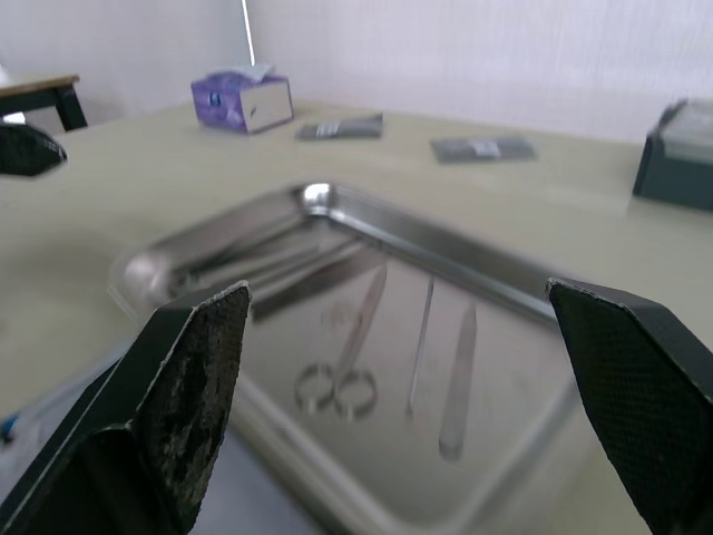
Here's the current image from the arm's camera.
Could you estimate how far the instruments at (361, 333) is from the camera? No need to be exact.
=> Approx. 27 cm.
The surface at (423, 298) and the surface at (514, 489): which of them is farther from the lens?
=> The surface at (423, 298).
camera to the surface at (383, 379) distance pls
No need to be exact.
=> Approx. 24 cm.
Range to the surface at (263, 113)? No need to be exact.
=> Approx. 63 cm.
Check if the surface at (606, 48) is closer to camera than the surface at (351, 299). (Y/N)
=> N.
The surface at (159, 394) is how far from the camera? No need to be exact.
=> Approx. 6 cm.
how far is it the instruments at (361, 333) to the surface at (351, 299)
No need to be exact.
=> Approx. 4 cm.
